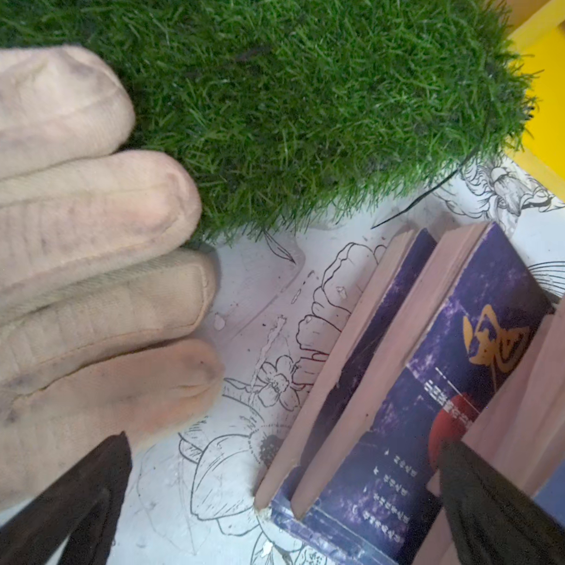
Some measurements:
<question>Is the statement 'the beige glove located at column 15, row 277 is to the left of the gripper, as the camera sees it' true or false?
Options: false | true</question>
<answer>true</answer>
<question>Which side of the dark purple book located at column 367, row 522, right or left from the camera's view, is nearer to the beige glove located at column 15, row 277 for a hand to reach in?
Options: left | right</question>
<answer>left</answer>
